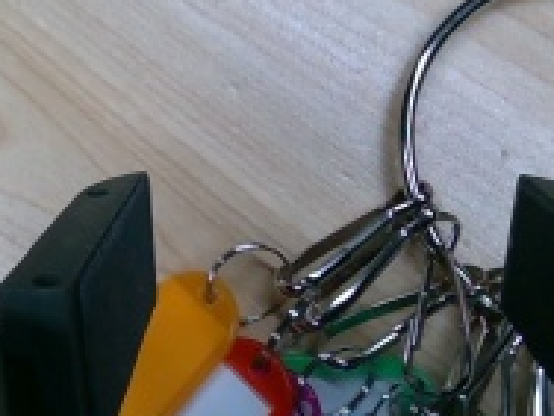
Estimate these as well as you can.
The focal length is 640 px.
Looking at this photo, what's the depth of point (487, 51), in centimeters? 14.8 centimeters.
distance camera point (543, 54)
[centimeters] 14.9 centimeters.
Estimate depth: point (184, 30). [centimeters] 14.2 centimeters.
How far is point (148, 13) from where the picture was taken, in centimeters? 14.2 centimeters.
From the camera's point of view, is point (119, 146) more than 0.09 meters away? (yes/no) Yes.
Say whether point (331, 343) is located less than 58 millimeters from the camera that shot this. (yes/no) No.
